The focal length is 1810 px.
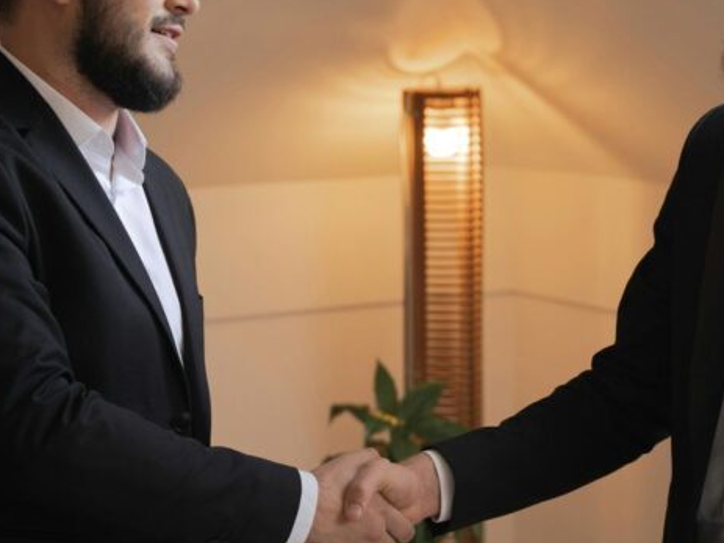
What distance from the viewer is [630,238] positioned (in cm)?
457

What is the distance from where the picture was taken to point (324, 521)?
8.14 feet

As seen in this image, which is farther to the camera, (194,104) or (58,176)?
(194,104)

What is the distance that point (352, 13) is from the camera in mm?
4352

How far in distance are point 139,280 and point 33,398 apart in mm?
227

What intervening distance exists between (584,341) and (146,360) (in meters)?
2.66

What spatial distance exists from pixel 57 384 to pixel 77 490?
0.13 metres

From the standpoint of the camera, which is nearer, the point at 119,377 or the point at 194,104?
the point at 119,377

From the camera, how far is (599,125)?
4.48 metres

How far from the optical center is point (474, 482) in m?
2.54

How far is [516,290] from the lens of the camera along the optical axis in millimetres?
5084

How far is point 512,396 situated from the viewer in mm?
5104

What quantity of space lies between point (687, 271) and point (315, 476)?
24.1 inches

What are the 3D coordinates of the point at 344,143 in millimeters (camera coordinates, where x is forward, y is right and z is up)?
(4732, -45, 334)

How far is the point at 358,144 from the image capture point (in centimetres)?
476

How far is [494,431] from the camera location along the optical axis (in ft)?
8.43

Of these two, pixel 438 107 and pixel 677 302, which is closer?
pixel 677 302

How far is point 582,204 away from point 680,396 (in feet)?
8.47

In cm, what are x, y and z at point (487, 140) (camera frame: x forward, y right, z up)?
(497, 34, 36)

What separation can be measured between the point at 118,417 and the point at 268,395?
261 centimetres

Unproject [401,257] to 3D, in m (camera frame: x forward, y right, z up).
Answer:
(4.94, 0.11, 0.04)
